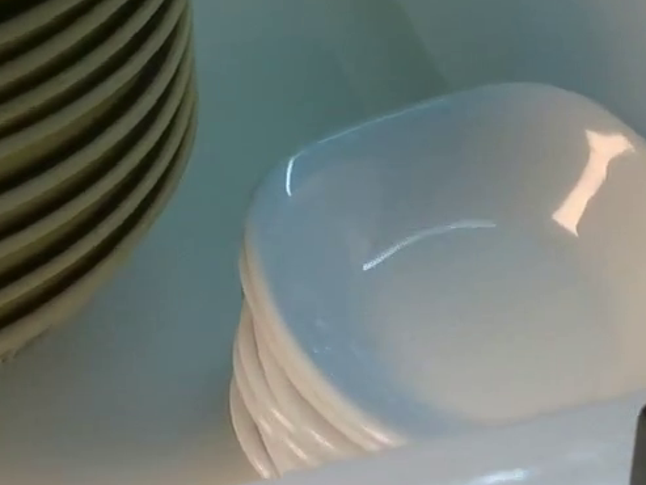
Q1. How far into the scene is the point at (575, 355), counting from the camera (inches)?
A1. about 12.8in

Q2. How far into the scene is the point at (527, 481), counting from the camera (inches)?
A2. about 8.1in

Q3. How far into the scene is the point at (501, 310), counting from the camera (inches)?
A3. about 13.1in

Q4. How far into the scene is the point at (236, 13), counting from the camera (inches)?
A4. about 20.9in

